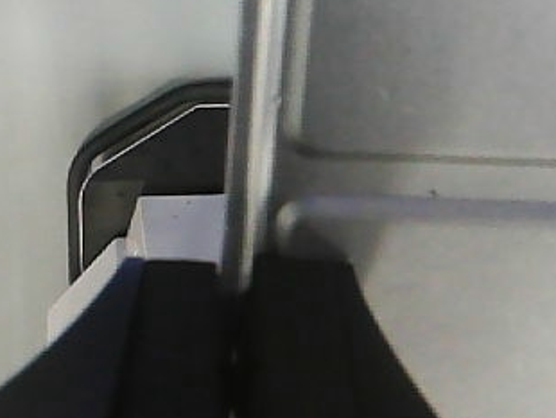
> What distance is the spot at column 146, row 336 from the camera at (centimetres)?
About 10.1 centimetres.
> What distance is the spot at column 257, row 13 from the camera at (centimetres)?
About 11.3 centimetres.
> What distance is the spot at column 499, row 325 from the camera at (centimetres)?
About 13.5 centimetres.
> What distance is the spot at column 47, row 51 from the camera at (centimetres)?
About 89.8 centimetres.
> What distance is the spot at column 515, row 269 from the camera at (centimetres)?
About 13.0 centimetres.
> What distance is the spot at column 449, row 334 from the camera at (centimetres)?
About 13.5 centimetres.
